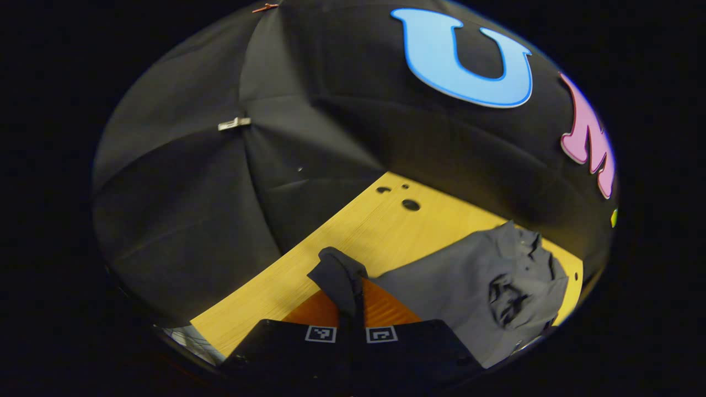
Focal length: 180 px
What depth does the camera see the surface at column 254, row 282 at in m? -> The distance between the camera and the surface at column 254, row 282 comes out to 0.264 m.
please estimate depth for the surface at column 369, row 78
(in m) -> From where the picture was taken, the surface at column 369, row 78 is about 0.340 m away.
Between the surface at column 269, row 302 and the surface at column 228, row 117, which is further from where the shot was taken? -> Of the pair the surface at column 228, row 117 and the surface at column 269, row 302, the one farther out is the surface at column 228, row 117.
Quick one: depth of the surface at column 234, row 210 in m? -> The image puts the surface at column 234, row 210 at a depth of 0.513 m.
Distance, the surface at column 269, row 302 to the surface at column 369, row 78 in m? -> distance from the surface at column 269, row 302 to the surface at column 369, row 78 is roughly 0.590 m
